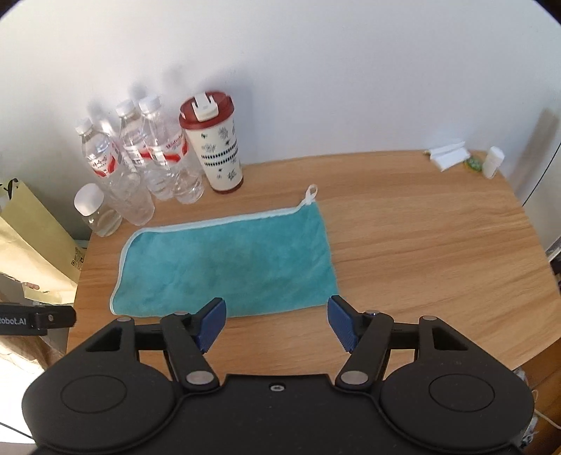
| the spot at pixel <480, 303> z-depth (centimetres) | 30.6 |
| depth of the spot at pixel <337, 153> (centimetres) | 51.2 |
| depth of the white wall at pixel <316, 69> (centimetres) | 36.2 |
